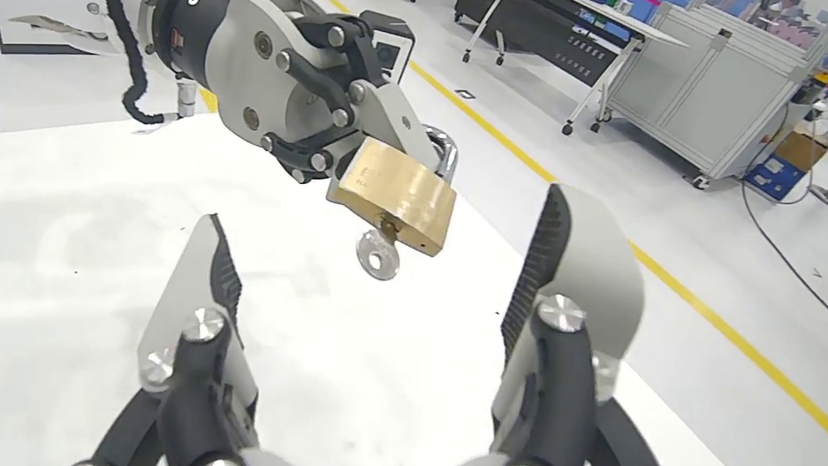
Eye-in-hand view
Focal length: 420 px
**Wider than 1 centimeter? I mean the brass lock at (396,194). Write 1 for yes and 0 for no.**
1

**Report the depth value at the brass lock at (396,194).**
15.9 centimeters

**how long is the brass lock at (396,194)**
4.6 centimeters

